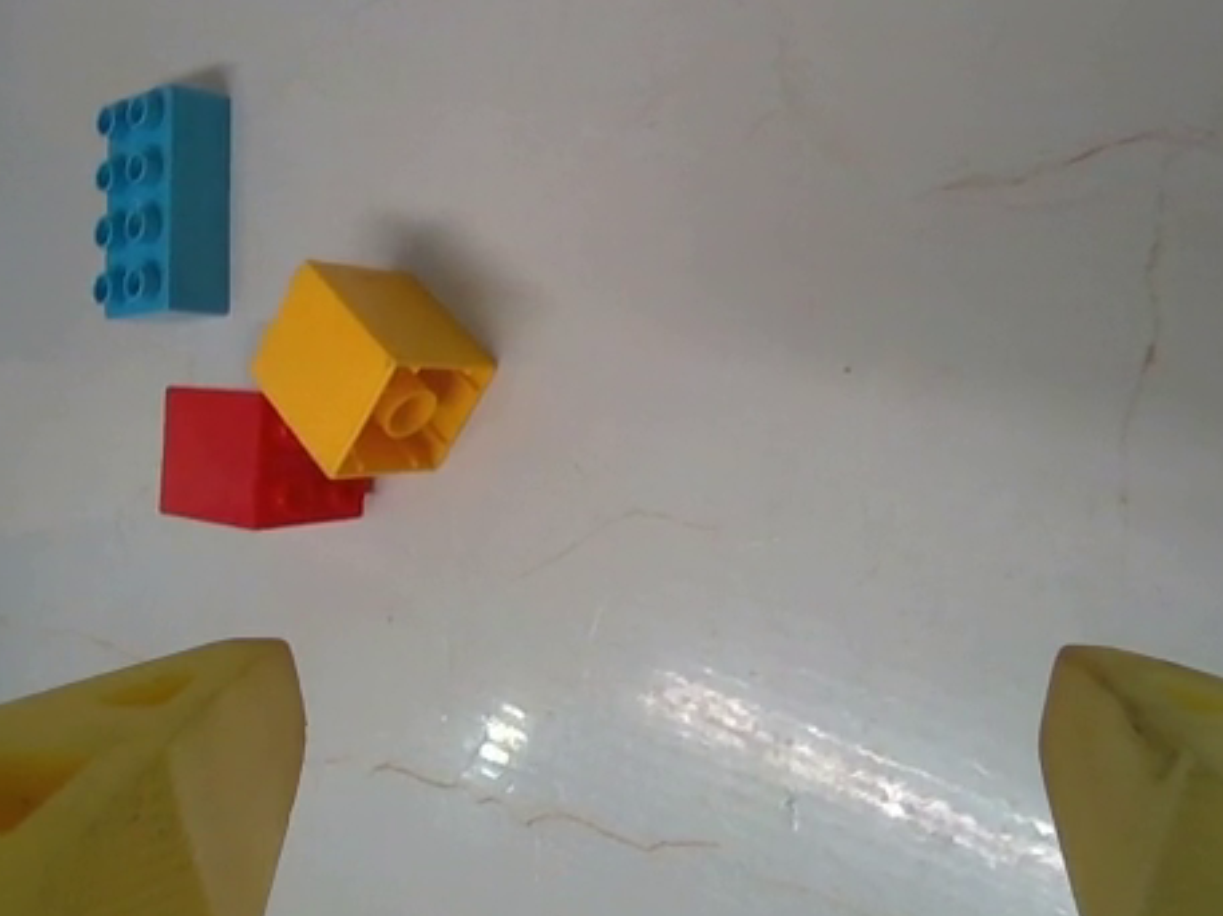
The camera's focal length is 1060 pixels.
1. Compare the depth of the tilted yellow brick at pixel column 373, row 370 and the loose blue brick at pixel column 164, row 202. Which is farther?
loose blue brick
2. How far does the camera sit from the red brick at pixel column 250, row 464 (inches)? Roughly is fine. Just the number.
9
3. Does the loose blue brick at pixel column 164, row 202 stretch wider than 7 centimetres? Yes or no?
no
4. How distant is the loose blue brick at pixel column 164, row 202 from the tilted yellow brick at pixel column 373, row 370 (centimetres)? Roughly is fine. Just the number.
11
